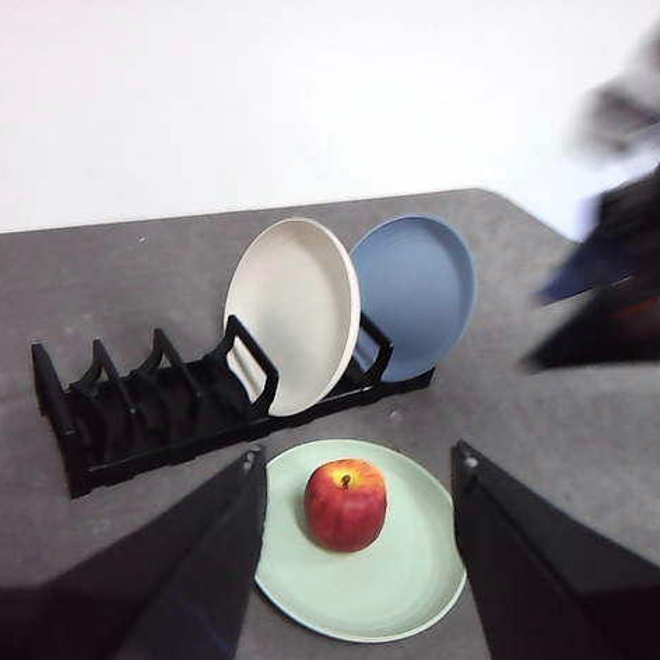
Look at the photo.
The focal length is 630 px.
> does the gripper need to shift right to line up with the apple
Nope.
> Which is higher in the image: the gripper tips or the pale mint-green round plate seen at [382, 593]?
The gripper tips.
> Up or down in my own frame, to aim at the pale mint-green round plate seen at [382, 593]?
Down.
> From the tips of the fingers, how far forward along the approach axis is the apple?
About 32.7 centimeters.
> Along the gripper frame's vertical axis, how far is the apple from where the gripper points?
Down: 23.7 centimeters.
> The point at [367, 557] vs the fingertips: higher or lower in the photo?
Lower.
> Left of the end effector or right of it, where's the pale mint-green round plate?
Right.
